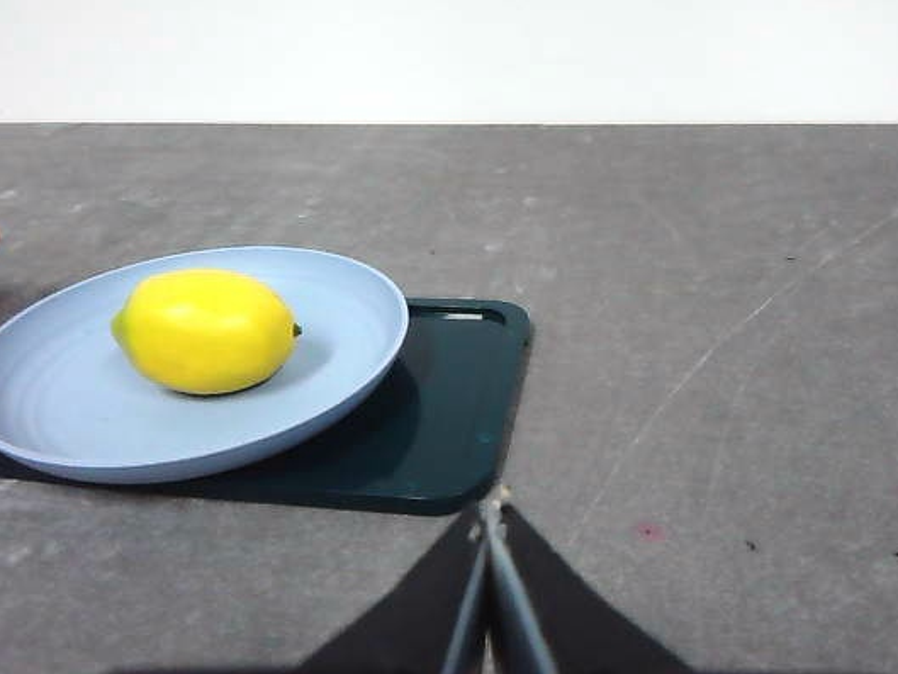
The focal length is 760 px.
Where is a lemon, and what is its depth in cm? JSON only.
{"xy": [197, 330], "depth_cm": 33.1}
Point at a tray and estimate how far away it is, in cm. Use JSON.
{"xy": [420, 449], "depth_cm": 33.0}
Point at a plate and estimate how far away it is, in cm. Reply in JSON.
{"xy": [51, 393], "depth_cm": 35.8}
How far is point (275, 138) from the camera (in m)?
0.721
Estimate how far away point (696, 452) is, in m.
0.328
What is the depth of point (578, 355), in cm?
39.3
